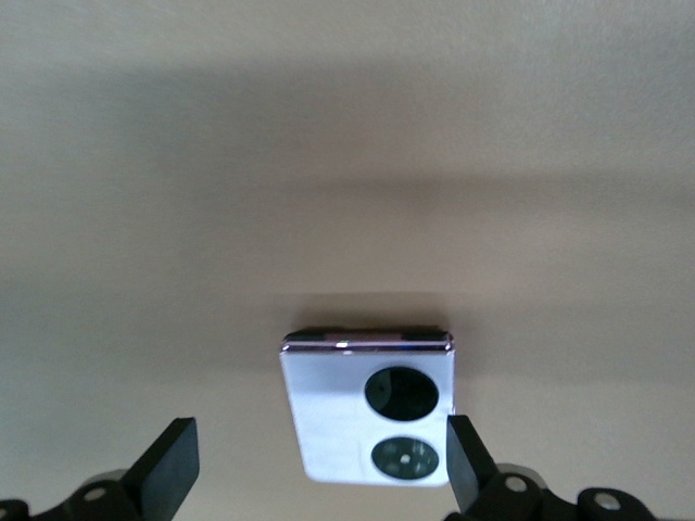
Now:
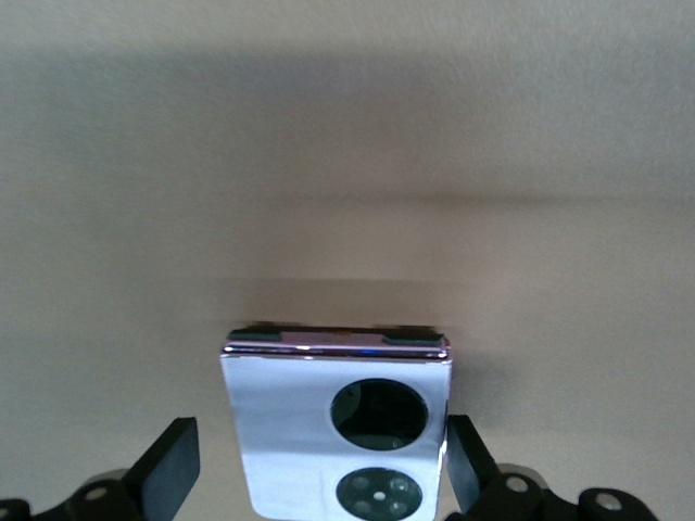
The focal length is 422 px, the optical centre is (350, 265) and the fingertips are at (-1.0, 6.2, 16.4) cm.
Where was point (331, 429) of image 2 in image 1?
[365, 406]
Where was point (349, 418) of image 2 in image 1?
[378, 397]
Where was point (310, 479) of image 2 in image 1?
[350, 447]
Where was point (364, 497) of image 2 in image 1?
[393, 461]
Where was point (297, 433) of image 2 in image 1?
[339, 411]
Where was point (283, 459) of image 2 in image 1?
[329, 432]
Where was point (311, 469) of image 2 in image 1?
[350, 439]
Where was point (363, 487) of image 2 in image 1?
[392, 453]
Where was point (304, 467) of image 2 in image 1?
[345, 437]
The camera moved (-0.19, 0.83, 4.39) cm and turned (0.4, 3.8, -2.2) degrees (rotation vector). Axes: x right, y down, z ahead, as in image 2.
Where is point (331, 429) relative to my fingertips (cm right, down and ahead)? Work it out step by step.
Same point in image 1: (365, 406)
Lens distortion: small
With the camera's turn undone = (365, 406) rotated by (-0.4, -3.8, 2.2) degrees = (332, 409)
Shift in y = 409 - 429 = -20 px
Pixels from centre = 409 - 265 = 144 px
Depth = (focal length × move down - pixels from centre × move ahead) / shift = (422 × 0.83 - 144 × 4.39) / (-20) = (350.26 - 632.16) / (-20) = -281.9 / (-20) = 14.1 cm
Right of the camera = (x - centre x) × depth / focal length = (331 - 350) × 14.1 / 422 = -0.6 cm
Down from the camera = (y - centre y) × depth / focal length = (429 - 265) × 14.1 / 422 = 5.5 cm
From the fingertips = (right, down, depth) - fingertips = (-0.6, 5.5, 14.1) - (-1.0, 6.2, 16.4) = (0.4, -0.7, -2.3) cm
Between the fingers? yes
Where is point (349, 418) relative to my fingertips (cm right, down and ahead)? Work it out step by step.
Same point in image 1: (378, 397)
Lens distortion: small
With the camera's turn undone = (378, 397) rotated by (-0.4, -3.8, 2.2) degrees = (345, 400)
Shift in y = 400 - 418 = -18 px
Pixels from centre = 400 - 265 = 135 px
Depth = (focal length × move down - pixels from centre × move ahead) / shift = (422 × 0.83 - 135 × 4.39) / (-18) = (350.26 - 592.65) / (-18) = -242.39 / (-18) = 13.5 cm
Right of the camera = (x - centre x) × depth / focal length = (349 - 350) × 13.5 / 422 = 0.0 cm
Down from the camera = (y - centre y) × depth / focal length = (418 - 265) × 13.5 / 422 = 4.9 cm
From the fingertips = (right, down, depth) - fingertips = (0.0, 4.9, 13.5) - (-1.0, 6.2, 16.4) = (1.0, -1.3, -2.9) cm
Between the fingers? maybe
